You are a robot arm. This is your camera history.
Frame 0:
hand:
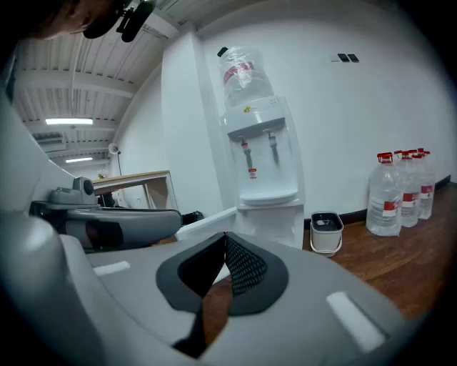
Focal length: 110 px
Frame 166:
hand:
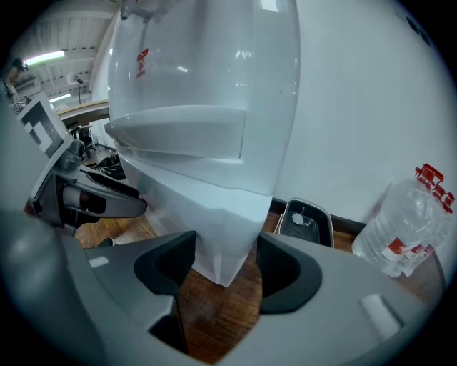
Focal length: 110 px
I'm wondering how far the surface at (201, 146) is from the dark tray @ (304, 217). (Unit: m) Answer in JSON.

{"estimate_m": 0.445}

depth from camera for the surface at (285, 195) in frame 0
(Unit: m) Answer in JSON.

{"estimate_m": 0.360}

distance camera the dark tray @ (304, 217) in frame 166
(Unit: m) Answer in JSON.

{"estimate_m": 0.343}

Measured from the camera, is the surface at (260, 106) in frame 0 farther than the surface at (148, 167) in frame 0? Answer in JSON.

{"estimate": false}

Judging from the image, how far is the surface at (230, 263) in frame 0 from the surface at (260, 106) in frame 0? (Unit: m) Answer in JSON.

{"estimate_m": 0.476}

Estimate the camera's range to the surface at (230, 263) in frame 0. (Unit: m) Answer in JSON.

{"estimate_m": 0.088}

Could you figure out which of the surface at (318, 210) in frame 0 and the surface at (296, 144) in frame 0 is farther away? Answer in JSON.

{"estimate": "surface at (318, 210) in frame 0"}

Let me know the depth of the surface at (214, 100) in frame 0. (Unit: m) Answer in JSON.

{"estimate_m": 0.828}

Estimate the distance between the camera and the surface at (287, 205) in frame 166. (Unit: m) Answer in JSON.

{"estimate_m": 0.348}

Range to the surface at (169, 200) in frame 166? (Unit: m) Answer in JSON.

{"estimate_m": 0.097}

